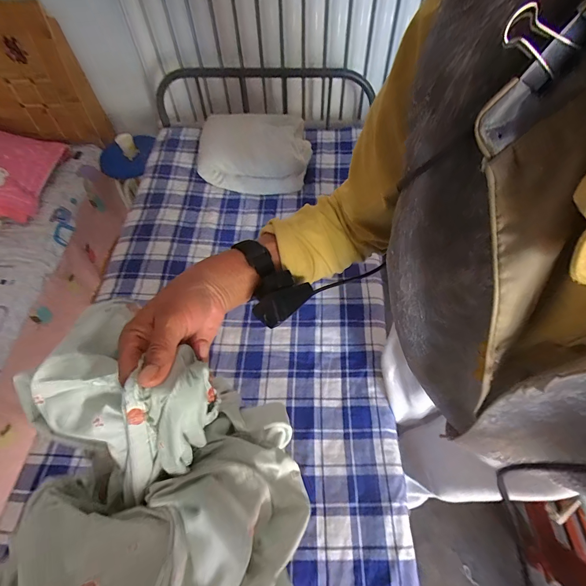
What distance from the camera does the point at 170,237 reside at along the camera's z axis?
112.8 cm

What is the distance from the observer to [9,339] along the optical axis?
109.7 cm

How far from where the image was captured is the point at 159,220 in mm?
1162

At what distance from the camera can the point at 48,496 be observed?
30.8cm

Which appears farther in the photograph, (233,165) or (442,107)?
(233,165)

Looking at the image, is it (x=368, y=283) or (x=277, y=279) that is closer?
(x=277, y=279)

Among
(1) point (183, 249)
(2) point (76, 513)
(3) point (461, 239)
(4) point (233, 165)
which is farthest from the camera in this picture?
(4) point (233, 165)

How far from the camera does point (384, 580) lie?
622 millimetres

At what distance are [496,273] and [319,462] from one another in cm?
69.4

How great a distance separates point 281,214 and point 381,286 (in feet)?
1.51

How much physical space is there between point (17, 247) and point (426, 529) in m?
1.81

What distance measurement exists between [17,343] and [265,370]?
36.28 inches

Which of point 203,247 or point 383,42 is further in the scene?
point 383,42

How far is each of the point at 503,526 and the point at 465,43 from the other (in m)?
1.42

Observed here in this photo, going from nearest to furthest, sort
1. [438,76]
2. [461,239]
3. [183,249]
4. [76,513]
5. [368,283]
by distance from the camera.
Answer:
[438,76], [461,239], [76,513], [368,283], [183,249]

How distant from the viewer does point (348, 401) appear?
2.679 feet

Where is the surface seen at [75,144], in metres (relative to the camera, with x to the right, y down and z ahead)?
(-1.074, -0.733, 1.600)

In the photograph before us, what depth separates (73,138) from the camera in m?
1.65

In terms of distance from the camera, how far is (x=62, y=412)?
0.887 feet

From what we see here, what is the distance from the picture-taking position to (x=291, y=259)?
357 millimetres

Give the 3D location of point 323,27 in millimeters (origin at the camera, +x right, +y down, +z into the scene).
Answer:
(120, -1044, 1277)

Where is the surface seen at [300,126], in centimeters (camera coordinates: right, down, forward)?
(3.4, -74.0, 144.0)

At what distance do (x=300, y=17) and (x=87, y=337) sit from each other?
1.49m
